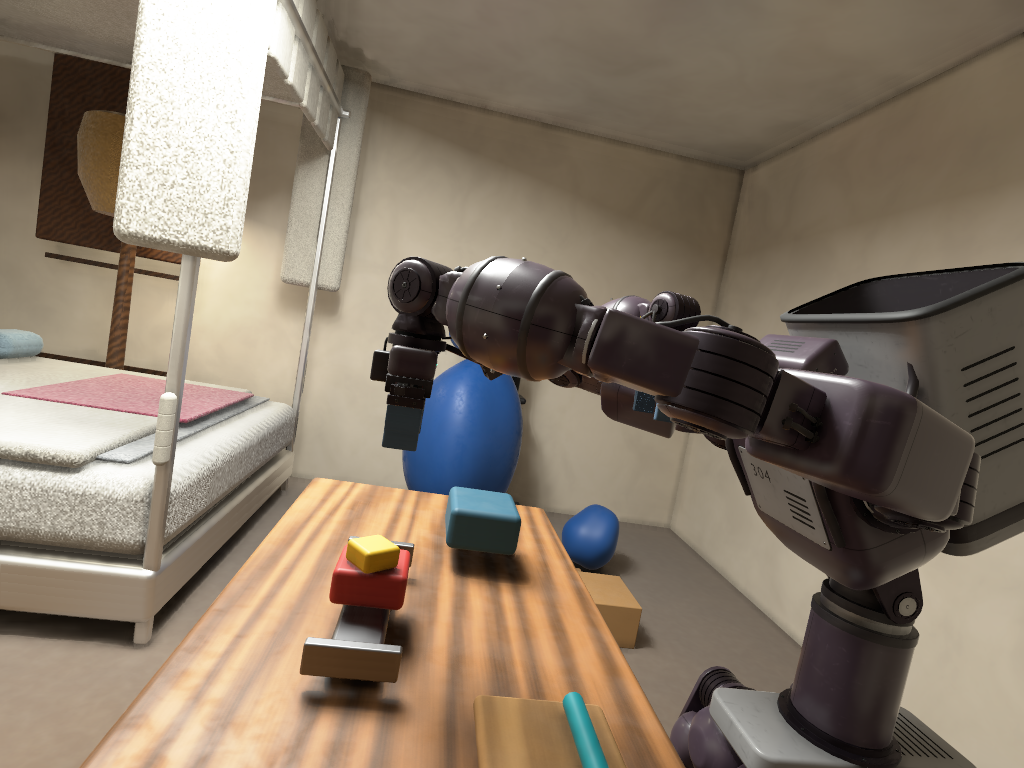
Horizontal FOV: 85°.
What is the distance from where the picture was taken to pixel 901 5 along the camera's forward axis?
201.7 cm

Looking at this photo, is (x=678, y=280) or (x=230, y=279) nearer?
(x=230, y=279)

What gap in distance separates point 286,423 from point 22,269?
6.394ft

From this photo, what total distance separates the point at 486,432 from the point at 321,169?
1814 millimetres

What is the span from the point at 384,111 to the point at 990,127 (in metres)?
3.088

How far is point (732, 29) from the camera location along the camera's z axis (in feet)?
7.663

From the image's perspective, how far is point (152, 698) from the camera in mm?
531

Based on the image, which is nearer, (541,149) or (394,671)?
(394,671)

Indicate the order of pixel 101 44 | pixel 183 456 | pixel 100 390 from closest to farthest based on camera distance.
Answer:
pixel 183 456 < pixel 100 390 < pixel 101 44

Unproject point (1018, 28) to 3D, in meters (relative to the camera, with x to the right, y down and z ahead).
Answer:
(1.831, -1.285, 2.026)

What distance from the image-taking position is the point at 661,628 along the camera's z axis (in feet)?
8.368

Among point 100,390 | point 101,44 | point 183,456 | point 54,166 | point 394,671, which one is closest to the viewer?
point 394,671

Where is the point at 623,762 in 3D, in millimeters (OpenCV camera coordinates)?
(104, 354, 523)

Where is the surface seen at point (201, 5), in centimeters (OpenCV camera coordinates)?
(-87.2, -106.3, 157.4)

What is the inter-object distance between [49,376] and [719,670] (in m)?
3.112

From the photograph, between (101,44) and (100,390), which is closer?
(100,390)

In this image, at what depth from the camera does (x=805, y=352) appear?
85.5 cm

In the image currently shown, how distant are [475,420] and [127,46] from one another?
2582 mm

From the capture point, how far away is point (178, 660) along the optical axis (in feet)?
1.935

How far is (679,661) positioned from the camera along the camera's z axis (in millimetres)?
2294

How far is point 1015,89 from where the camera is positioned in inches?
80.07

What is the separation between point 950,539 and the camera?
0.871m

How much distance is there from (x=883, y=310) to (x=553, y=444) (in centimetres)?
295.5
